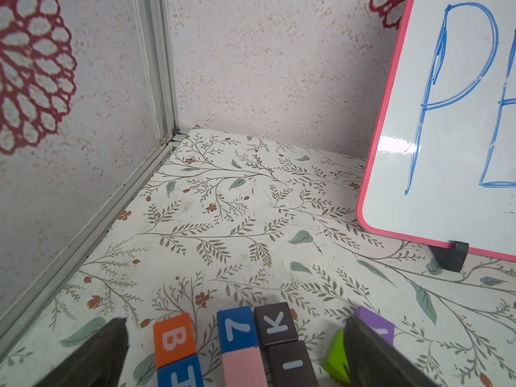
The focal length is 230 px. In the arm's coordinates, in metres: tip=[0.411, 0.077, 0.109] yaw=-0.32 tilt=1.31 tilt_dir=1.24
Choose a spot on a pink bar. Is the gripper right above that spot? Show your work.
Pink bar: pixel (244, 376)
Spot straight below the gripper: (236, 384)
Offset right in the picture ≈ 0.006 m
Offset up in the picture ≈ 0.005 m
Picture right, in the arm's axes = (cos(yaw), sin(yaw)) = (cos(-0.32), sin(-0.32)) = (0.949, -0.315)
Picture up, in the arm's axes = (-sin(yaw), cos(yaw)) = (0.315, 0.949)
Move = offset right × picture right + offset up × picture up = 0.006 × (0.949, -0.315) + 0.005 × (0.315, 0.949) = (0.007, 0.003) m
Goal = tip + move = (0.411, 0.077) + (0.007, 0.003) = (0.418, 0.080) m
Length of the move = √(0.007² + 0.003²) = 0.008 m
Lined up (within 0.02 m)? 0.008 < 0.02, so yes
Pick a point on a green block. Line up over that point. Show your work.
Green block: pixel (334, 365)
Spot straight below the gripper: (236, 384)
Offset right in the picture ≈ 0.074 m
Offset up in the picture ≈ 0.012 m
Picture right, in the arm's axes = (cos(yaw), sin(yaw)) = (cos(-0.32), sin(-0.32)) = (0.949, -0.315)
Picture up, in the arm's axes = (-sin(yaw), cos(yaw)) = (0.315, 0.949)
Move = offset right × picture right + offset up × picture up = 0.074 × (0.949, -0.315) + 0.012 × (0.315, 0.949) = (0.074, -0.012) m
Goal = tip + move = (0.411, 0.077) + (0.074, -0.012) = (0.485, 0.065) m
Length of the move = √(0.074² + (-0.012)²) = 0.075 m
Lined up to begin with (within 0.02 m)? 0.075 ≥ 0.02, so no
